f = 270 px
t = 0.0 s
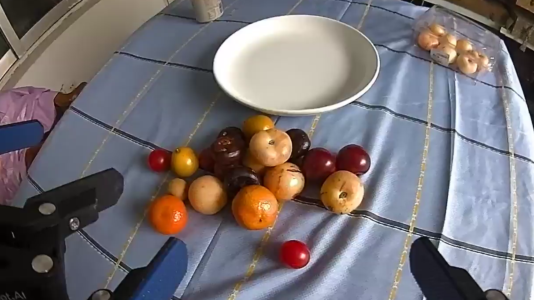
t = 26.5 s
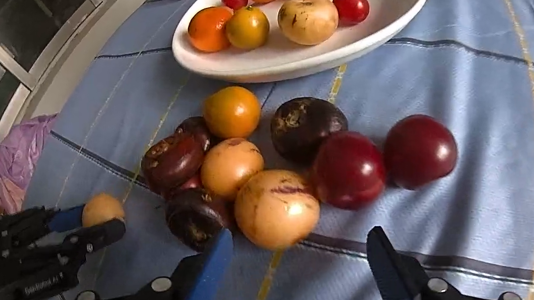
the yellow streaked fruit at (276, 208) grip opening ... 42 mm.
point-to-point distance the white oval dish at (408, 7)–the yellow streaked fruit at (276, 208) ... 171 mm.
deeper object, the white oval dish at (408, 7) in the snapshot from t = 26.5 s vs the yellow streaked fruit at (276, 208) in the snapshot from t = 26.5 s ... The white oval dish.
